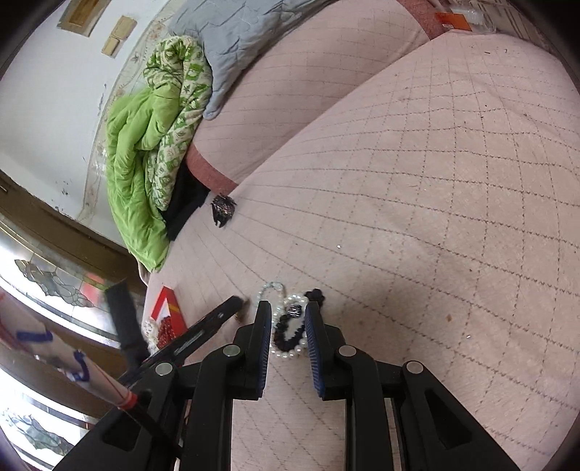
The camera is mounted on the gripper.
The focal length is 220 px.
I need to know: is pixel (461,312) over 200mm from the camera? no
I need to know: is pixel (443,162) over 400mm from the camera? no
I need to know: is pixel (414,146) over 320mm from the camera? no
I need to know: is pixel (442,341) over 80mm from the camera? yes
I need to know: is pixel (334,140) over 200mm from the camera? yes
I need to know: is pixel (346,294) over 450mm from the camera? no
